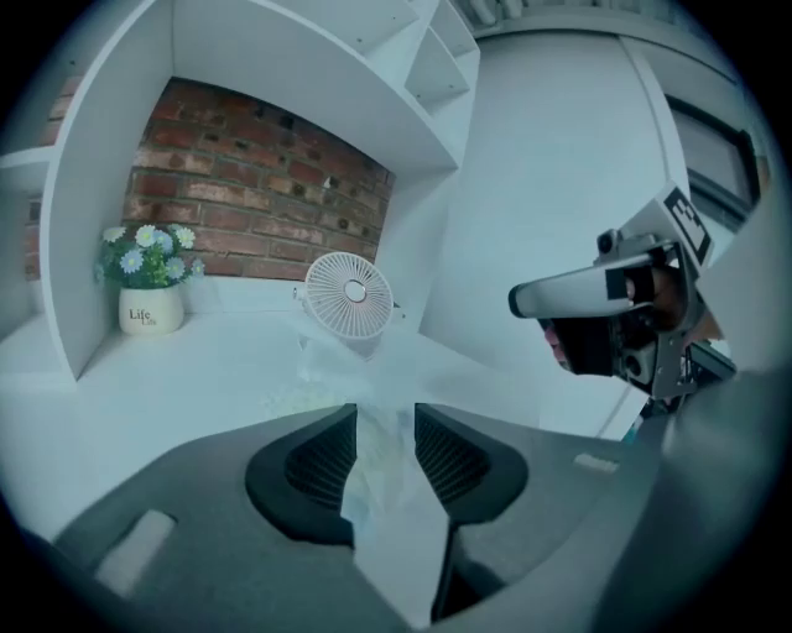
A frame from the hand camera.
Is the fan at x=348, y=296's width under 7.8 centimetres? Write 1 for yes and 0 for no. 0
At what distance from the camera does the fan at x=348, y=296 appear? The camera is 0.273 metres from the fan at x=348, y=296.
